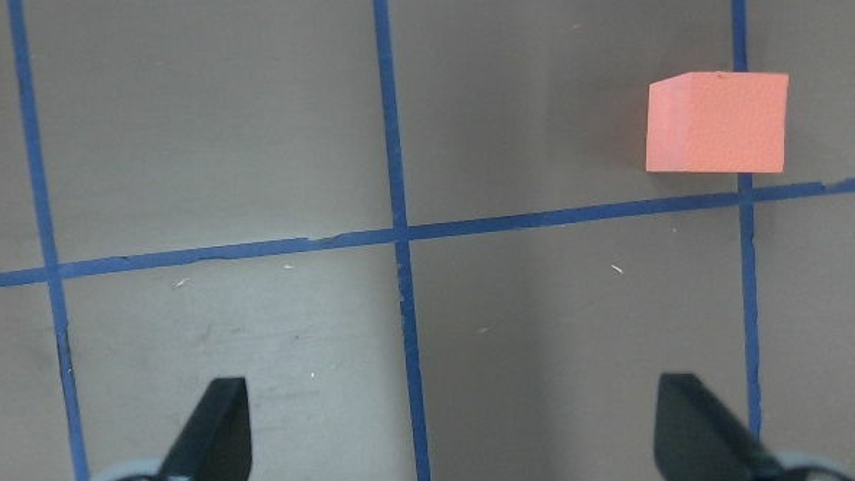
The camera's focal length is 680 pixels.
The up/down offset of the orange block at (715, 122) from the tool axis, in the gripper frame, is 5.1 cm up.
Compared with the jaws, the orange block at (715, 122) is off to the right.
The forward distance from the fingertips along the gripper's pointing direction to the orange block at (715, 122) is 26.2 cm.
